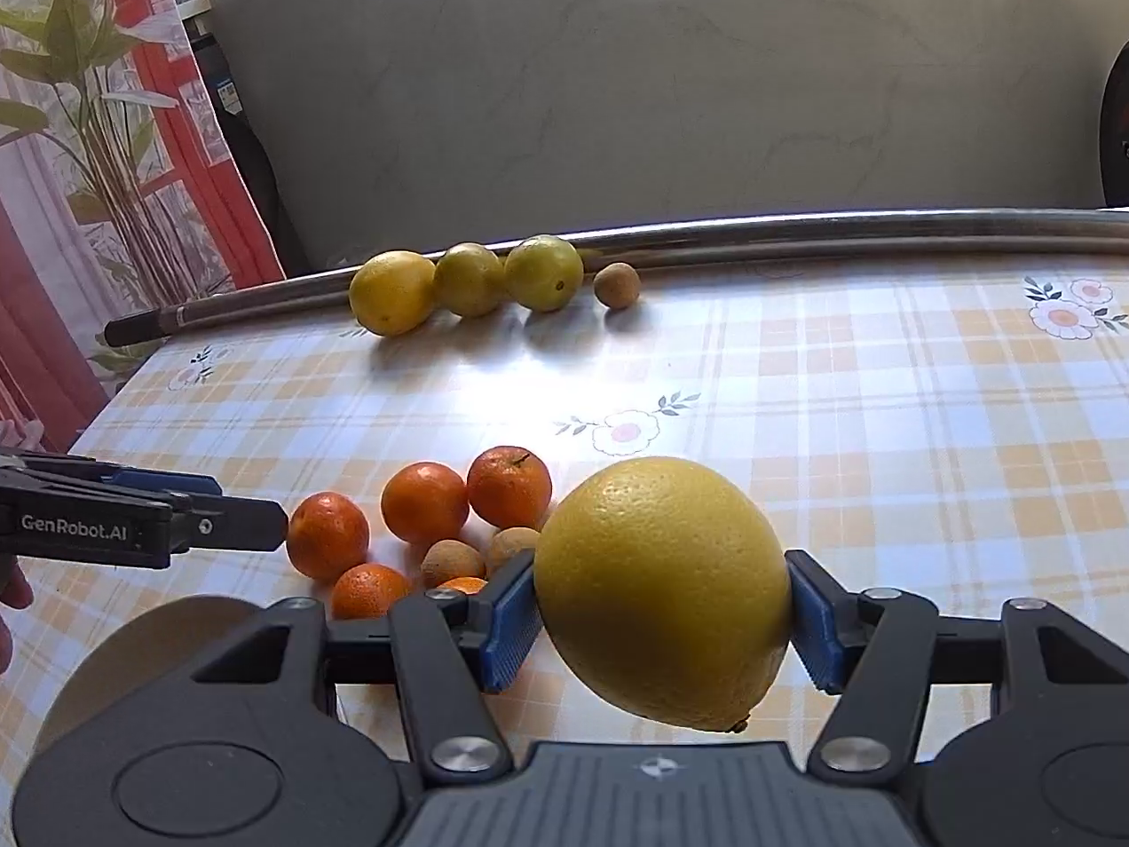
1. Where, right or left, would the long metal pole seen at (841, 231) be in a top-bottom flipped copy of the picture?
right
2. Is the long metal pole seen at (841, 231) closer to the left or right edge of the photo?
right
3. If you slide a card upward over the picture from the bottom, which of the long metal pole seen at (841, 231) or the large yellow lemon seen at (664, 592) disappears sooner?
the large yellow lemon
